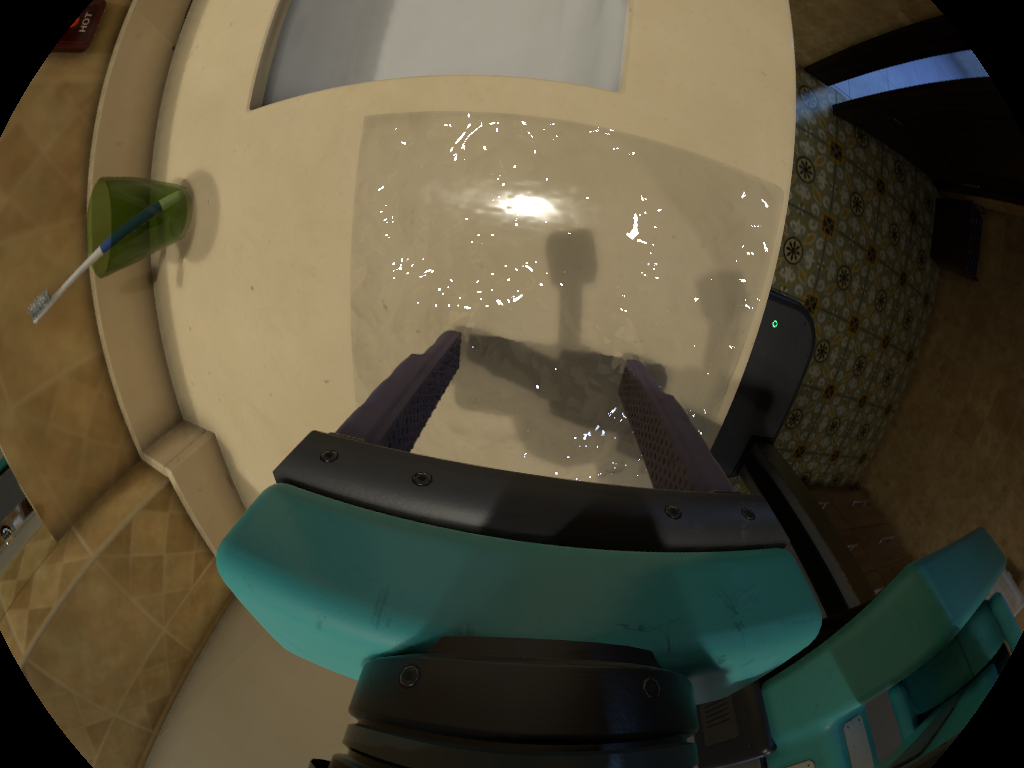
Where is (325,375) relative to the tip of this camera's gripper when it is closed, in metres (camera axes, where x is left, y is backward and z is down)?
(0.169, -0.042, 0.006)

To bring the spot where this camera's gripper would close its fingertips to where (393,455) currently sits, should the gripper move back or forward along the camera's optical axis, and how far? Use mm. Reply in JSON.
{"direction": "back", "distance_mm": 130}

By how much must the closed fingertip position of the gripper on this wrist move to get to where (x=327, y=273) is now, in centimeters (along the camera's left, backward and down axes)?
(15.1, -0.5, -6.6)

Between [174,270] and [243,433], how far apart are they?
0.196 m

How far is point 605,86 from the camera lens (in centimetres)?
19.7

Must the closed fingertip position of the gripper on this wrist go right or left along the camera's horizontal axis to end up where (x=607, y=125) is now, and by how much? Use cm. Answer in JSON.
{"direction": "right", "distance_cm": 3.8}

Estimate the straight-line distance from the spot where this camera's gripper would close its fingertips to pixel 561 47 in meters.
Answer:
0.327

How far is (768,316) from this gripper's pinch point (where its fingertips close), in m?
0.775

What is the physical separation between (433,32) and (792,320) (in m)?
0.933

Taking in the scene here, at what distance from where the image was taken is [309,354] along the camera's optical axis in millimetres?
242

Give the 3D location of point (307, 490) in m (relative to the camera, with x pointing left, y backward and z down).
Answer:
(0.045, -0.064, 0.024)

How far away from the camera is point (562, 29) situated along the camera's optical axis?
0.696ft

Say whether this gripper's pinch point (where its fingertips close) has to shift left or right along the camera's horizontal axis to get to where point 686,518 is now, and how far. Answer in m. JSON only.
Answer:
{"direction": "right", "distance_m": 0.022}

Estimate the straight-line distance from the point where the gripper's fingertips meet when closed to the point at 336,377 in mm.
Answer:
164

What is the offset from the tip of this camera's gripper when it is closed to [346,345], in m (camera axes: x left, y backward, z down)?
(0.142, -0.028, -0.016)

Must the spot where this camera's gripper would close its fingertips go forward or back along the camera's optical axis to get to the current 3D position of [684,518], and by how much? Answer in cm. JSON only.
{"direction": "back", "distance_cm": 13.8}

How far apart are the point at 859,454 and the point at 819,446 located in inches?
16.27

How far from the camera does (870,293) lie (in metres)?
0.787

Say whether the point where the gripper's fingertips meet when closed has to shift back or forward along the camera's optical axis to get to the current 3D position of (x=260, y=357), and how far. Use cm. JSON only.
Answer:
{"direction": "forward", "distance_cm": 4.1}

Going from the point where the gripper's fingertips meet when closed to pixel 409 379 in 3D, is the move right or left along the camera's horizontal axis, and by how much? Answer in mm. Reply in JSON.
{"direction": "left", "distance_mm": 61}
